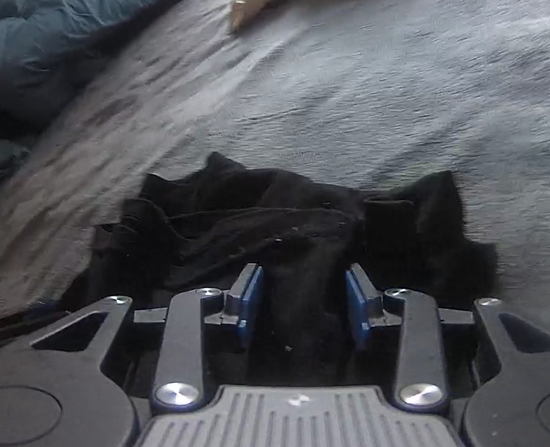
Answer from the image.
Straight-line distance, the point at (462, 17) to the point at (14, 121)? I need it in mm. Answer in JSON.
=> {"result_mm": 943}
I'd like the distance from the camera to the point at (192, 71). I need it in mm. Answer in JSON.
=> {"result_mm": 519}
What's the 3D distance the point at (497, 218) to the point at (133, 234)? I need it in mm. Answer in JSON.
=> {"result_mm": 169}
